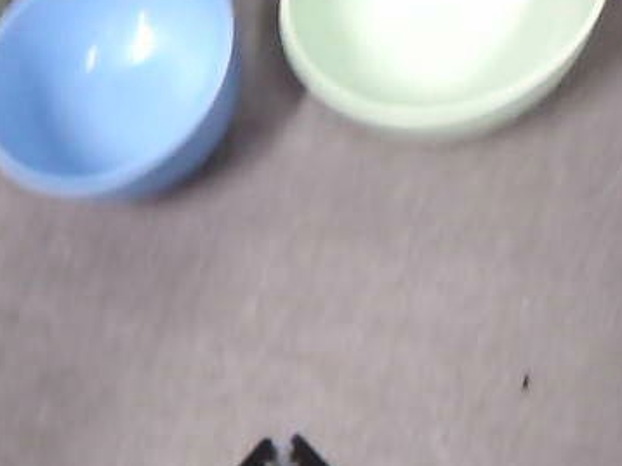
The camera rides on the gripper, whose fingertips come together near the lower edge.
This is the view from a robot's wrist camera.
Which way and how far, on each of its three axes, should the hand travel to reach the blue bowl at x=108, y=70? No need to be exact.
The blue bowl is 4 inches to the left, 1 inch up and 13 inches forward.
